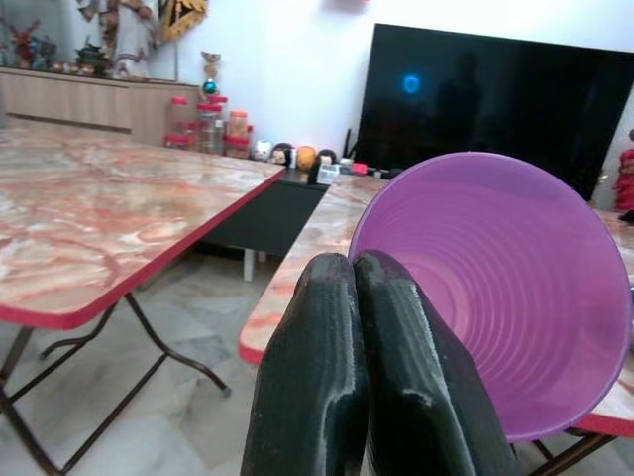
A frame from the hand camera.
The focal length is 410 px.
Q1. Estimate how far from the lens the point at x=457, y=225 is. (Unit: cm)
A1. 14.5

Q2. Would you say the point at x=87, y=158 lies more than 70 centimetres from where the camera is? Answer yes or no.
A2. Yes

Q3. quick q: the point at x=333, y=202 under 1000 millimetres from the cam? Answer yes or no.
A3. Yes

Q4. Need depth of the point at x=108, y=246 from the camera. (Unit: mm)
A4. 513

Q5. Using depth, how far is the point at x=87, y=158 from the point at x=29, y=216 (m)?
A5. 0.448

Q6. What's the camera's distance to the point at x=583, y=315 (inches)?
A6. 4.5

